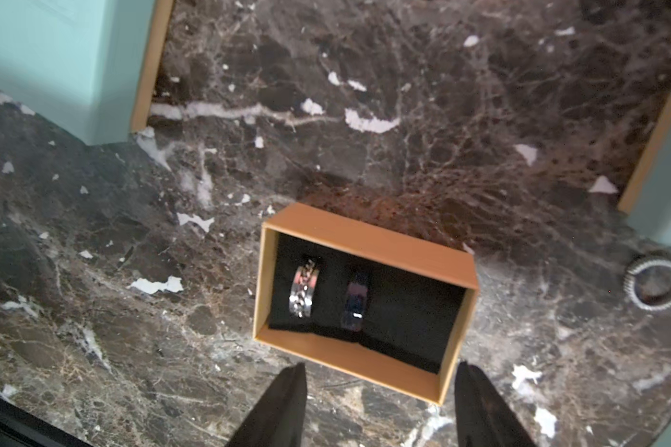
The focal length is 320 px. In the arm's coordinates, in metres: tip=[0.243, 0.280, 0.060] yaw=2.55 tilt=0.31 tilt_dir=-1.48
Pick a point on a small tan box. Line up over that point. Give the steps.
Small tan box: at (427, 259)
Spot straight below the gripper: (395, 317)
Error right in the picture ≈ 0.012 m
Error up in the picture ≈ 0.026 m
Picture right, in the arm's axes = (cos(yaw), sin(yaw)) = (cos(2.55), sin(2.55)) = (-0.830, 0.558)
Picture up, in the arm's axes = (-sin(yaw), cos(yaw)) = (-0.558, -0.830)
Move = error right × picture right + error up × picture up = 0.012 × (-0.830, 0.558) + 0.026 × (-0.558, -0.830) = (-0.024, -0.015) m
Goal = tip + move = (0.243, 0.280) + (-0.024, -0.015) = (0.219, 0.265) m
Distance to move = √((-0.024)² + (-0.015)²) = 0.028 m
Already lined up (within 0.02 m)? 0.028 ≥ 0.02, so no
